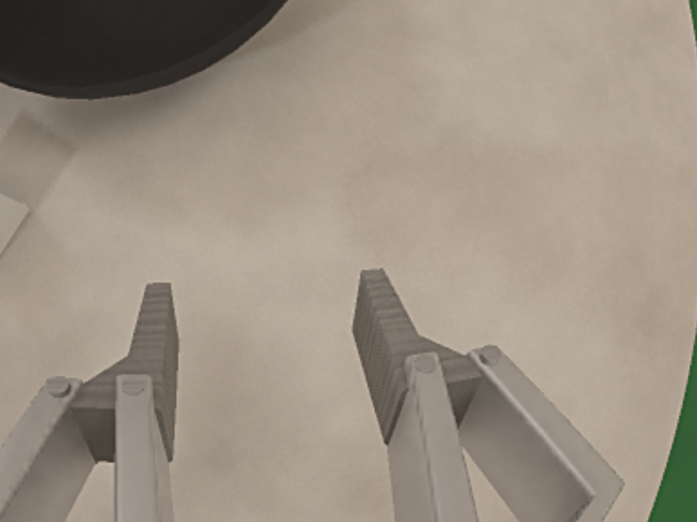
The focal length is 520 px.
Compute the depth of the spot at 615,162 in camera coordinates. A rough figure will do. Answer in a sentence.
The range from the camera to the spot at 615,162 is 23 cm.
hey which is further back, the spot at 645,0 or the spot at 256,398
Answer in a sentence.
Between the spot at 256,398 and the spot at 645,0, the one that lies farther from the camera is the spot at 645,0.
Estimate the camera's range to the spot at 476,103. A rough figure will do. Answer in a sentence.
The camera is separated from the spot at 476,103 by 22 cm.
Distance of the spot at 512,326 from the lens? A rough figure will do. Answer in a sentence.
The spot at 512,326 is at a depth of 21 cm.
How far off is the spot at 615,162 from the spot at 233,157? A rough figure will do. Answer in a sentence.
Measured in 3D, the distance from the spot at 233,157 to the spot at 615,162 is 18 cm.
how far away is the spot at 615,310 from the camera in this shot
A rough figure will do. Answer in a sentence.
In this image, the depth of the spot at 615,310 is roughly 22 cm.
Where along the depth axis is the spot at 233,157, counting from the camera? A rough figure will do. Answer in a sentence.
In camera coordinates, the spot at 233,157 has a depth of 21 cm.
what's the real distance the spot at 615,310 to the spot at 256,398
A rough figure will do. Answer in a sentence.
Measured in 3D, the distance from the spot at 615,310 to the spot at 256,398 is 16 cm.
